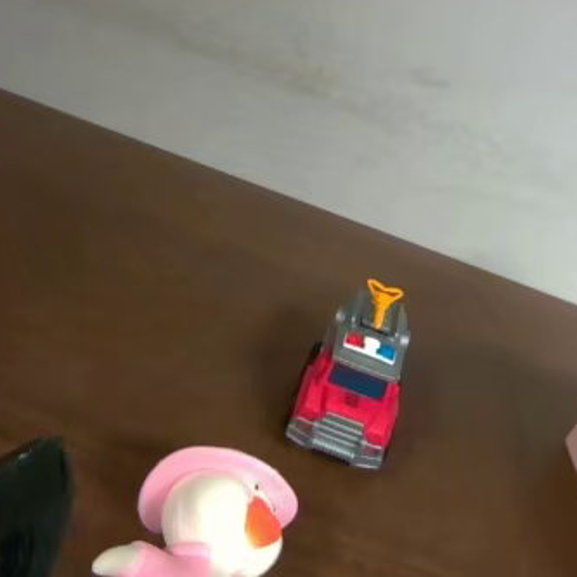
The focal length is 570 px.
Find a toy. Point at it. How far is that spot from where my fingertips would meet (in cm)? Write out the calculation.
Where the fingertips would meet: at (335, 465), depth ~ 9.5 cm
Toy: at (349, 395), depth ~ 31.3 cm
Ahead = object depth - fingertip depth = 31.3 - 9.5 = 21.8 cm
Right of the fingertips ~ 0.5 cm
Down from the fingertips ~ 3.8 cm
Distance = sqrt(ahead**2 + right**2 + down**2) = sqrt(21.8**2 + 0.5**2 + 3.8**2) = 22.1 cm
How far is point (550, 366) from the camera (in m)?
0.499
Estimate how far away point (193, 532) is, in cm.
21.4
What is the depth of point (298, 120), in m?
0.604
